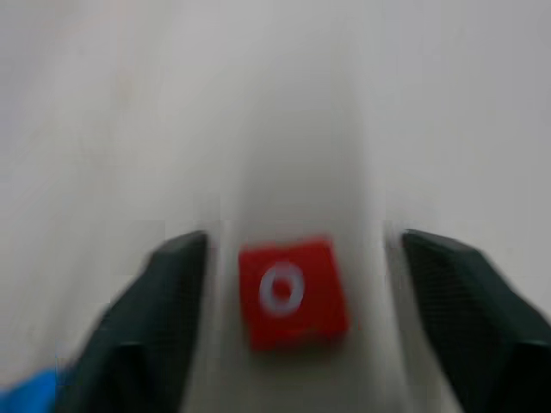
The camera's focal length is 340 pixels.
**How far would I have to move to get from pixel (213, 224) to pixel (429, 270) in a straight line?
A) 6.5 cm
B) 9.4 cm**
A

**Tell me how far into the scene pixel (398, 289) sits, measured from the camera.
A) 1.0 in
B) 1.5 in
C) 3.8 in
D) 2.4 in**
C

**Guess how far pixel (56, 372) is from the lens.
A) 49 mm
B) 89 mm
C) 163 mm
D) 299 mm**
B

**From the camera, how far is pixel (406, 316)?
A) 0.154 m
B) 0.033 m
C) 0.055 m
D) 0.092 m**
D

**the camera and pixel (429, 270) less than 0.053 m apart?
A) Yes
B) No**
B

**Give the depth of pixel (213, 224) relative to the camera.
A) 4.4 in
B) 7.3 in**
A

